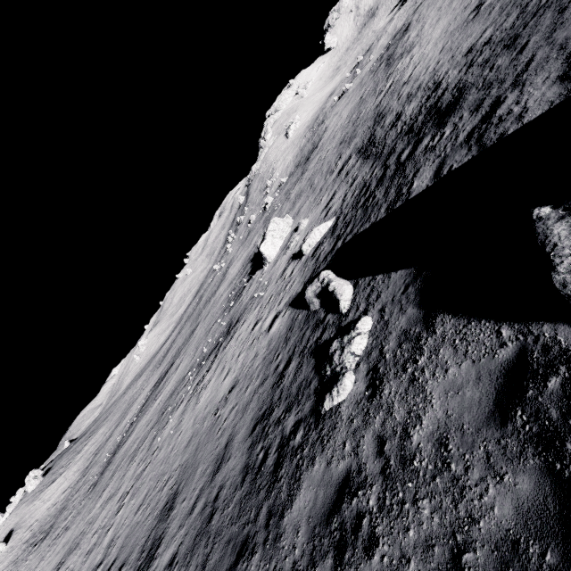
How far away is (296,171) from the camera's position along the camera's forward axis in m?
57.7

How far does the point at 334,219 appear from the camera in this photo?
19.3 meters

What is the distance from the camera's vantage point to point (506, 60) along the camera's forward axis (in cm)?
1123

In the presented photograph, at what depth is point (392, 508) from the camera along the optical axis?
497cm

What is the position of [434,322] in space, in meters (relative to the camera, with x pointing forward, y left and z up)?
(6.43, -3.35, -0.83)

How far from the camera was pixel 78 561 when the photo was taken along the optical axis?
2100cm

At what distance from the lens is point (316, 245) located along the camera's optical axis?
1933cm

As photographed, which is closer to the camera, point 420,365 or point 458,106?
point 420,365

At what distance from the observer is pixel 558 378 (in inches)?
155

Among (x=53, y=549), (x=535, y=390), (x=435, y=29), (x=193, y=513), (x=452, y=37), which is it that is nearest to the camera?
(x=535, y=390)

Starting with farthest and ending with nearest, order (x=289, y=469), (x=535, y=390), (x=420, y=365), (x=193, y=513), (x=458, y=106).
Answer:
(x=458, y=106) → (x=193, y=513) → (x=289, y=469) → (x=420, y=365) → (x=535, y=390)

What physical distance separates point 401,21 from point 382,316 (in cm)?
7638

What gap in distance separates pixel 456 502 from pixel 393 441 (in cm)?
155

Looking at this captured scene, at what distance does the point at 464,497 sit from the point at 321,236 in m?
16.5

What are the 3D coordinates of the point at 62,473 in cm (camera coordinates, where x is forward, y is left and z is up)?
(5712, 4472, -3758)

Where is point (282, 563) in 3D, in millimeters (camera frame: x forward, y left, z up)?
(6312, 69, -6145)

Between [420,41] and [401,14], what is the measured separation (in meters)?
46.3

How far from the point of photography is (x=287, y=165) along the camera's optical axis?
75812mm

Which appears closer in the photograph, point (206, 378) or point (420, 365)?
point (420, 365)

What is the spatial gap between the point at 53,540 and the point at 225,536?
4161cm

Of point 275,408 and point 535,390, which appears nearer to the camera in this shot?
point 535,390

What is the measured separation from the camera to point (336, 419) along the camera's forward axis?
24.4ft

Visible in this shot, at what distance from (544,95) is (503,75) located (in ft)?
13.3
